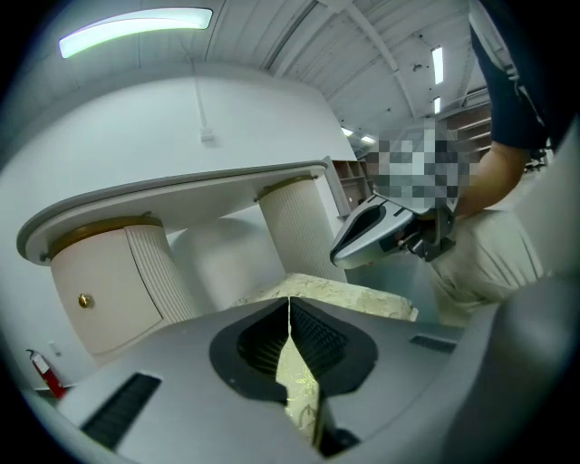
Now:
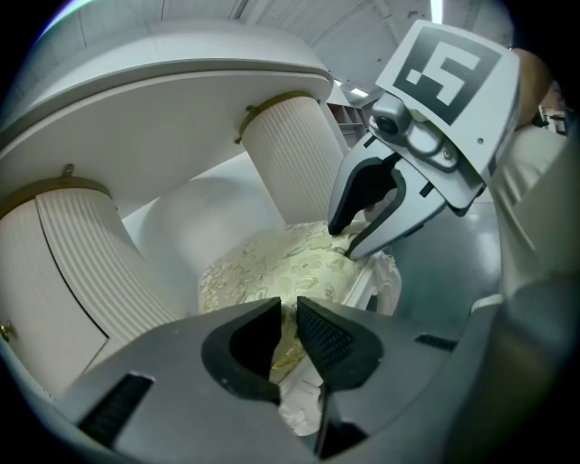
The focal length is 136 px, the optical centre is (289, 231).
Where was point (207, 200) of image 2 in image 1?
[225, 235]
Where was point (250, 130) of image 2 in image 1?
[265, 199]
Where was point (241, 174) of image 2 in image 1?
[255, 219]
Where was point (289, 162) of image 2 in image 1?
[287, 226]
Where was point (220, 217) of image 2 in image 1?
[234, 250]
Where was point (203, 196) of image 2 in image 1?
[223, 231]
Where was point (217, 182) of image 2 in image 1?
[235, 223]
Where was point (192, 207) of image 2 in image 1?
[214, 238]
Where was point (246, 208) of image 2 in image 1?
[254, 246]
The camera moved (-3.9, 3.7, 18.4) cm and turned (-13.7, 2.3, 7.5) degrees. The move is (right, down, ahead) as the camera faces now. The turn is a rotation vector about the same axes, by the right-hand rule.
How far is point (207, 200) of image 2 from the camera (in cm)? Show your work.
In image 1: (225, 235)
Lens distortion: too large to triangulate
Estimated depth ~ 56.1 cm
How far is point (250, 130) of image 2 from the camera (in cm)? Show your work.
In image 1: (265, 199)
Lens distortion: too large to triangulate
Estimated depth ~ 31.9 cm
